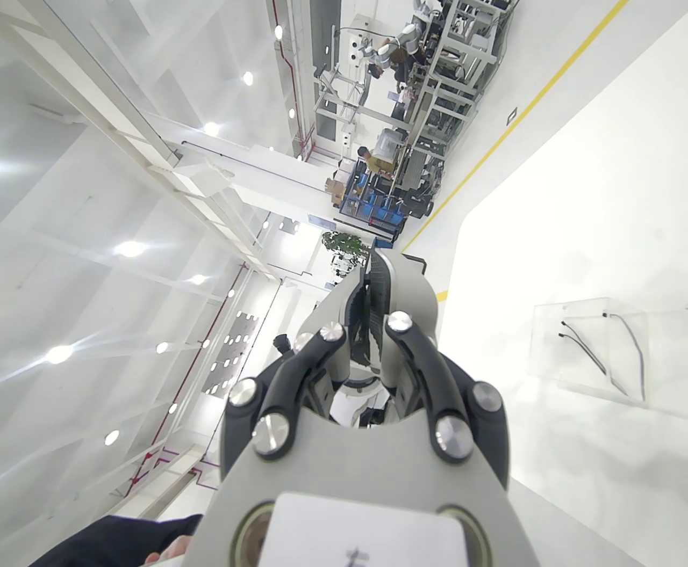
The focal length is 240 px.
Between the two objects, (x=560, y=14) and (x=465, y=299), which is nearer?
(x=465, y=299)

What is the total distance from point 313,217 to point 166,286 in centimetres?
356.6

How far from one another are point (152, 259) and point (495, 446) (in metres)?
6.520

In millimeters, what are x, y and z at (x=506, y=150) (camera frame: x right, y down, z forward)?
(1292, -1051, 2173)

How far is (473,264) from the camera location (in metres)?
0.621

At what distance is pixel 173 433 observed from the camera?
20.097ft

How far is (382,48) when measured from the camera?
10.349 feet

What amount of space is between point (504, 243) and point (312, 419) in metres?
0.563

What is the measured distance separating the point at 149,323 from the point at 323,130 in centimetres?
648.9

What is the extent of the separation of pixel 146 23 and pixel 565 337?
19.698 feet

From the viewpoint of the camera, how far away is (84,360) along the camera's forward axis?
3.983 meters

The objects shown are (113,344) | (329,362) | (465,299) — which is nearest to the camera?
(329,362)

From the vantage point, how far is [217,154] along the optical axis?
536.0cm

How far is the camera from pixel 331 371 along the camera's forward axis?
0.087 metres

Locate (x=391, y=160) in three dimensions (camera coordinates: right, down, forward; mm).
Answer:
(494, -1932, 4381)

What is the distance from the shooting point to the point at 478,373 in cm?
44.7

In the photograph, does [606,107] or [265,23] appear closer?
[606,107]

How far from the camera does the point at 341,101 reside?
421.8 cm

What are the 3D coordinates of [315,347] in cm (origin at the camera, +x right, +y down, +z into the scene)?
(-1.8, 3.0, 8.6)

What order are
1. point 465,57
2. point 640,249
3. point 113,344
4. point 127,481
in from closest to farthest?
point 640,249, point 465,57, point 113,344, point 127,481

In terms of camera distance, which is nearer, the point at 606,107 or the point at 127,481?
the point at 606,107

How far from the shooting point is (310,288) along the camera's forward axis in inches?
305.99

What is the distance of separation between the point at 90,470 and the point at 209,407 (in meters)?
2.361
